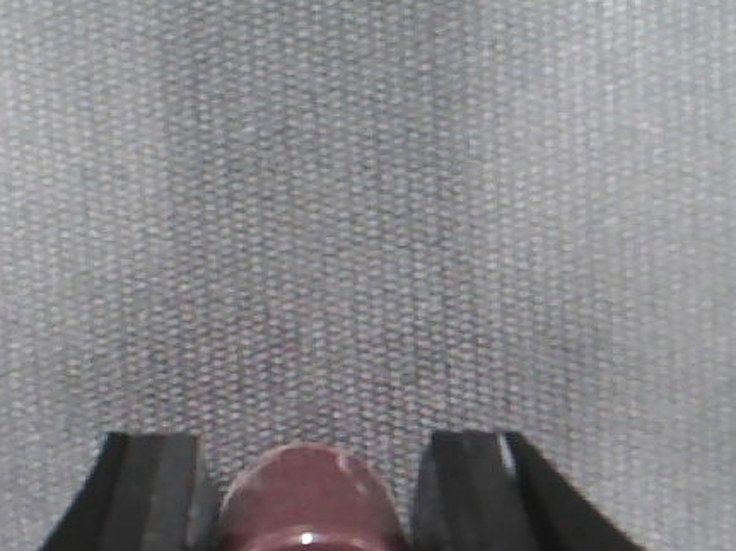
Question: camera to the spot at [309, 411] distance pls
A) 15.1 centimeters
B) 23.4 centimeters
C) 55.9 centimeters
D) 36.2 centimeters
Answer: A

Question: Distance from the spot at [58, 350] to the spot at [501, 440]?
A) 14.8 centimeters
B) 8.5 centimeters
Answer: B

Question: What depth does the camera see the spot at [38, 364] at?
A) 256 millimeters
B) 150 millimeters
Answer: B

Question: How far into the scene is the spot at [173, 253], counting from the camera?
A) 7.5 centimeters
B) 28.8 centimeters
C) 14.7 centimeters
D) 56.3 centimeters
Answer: C

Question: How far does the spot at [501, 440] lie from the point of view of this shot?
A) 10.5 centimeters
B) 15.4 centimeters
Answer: A

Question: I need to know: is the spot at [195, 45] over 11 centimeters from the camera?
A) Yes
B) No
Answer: A

